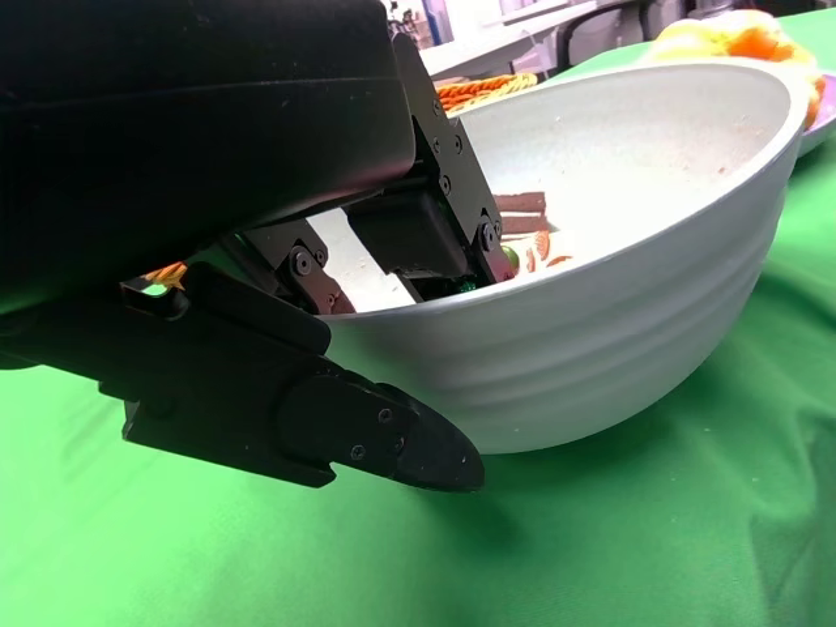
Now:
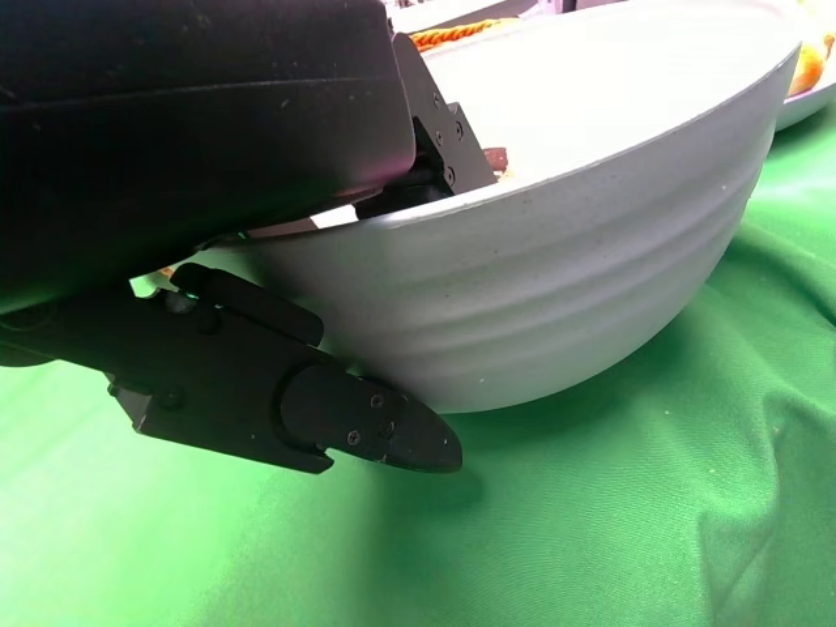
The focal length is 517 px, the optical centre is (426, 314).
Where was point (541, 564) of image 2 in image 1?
[610, 570]
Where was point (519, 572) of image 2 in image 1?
[591, 578]
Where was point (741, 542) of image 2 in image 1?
[788, 541]
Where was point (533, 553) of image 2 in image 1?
[602, 560]
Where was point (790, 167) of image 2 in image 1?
[798, 201]
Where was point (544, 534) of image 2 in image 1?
[609, 543]
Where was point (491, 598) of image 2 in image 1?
[569, 602]
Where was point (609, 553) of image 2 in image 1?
[670, 556]
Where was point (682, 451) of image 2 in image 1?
[726, 464]
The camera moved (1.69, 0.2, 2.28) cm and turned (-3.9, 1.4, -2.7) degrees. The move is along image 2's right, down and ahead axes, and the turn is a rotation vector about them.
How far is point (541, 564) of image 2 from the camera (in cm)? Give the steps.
In image 1: (610, 570)
Lens distortion: small
With the camera's turn undone = (610, 570) rotated by (3.9, -1.4, 2.7) degrees = (580, 533)
Shift in x = 580 - 541 = 39 px
Pixels from centre = 580 - 426 = 154 px
Depth = (focal length × move right - pixels from centre × move ahead) / shift = (517 × 1.69 - 154 × 2.28) / 39 = (873.73 - 351.12) / 39 = 522.61 / 39 = 13.4 cm
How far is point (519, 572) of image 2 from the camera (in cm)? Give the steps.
In image 1: (591, 578)
Lens distortion: small
With the camera's turn undone = (591, 578) rotated by (3.9, -1.4, 2.7) degrees = (561, 540)
Shift in x = 561 - 519 = 42 px
Pixels from centre = 561 - 426 = 135 px
Depth = (focal length × move right - pixels from centre × move ahead) / shift = (517 × 1.69 - 135 × 2.28) / 42 = (873.73 - 307.8) / 42 = 565.93 / 42 = 13.5 cm
